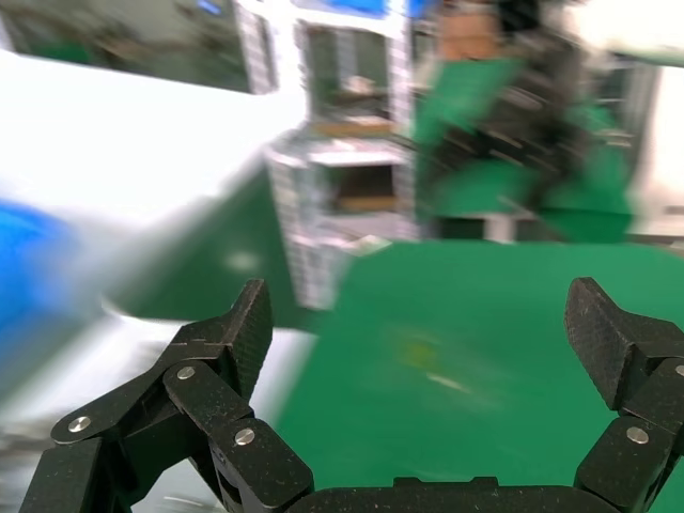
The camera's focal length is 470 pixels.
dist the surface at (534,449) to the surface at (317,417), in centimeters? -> It comes to 24.2 cm.
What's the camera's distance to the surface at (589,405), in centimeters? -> Roughly 50.0 cm.
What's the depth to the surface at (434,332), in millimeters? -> Roughly 639 mm.
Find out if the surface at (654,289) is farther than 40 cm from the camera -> yes
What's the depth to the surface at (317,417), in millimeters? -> Looks like 544 mm.
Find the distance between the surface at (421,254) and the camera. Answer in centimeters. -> It's 82.1 cm away.
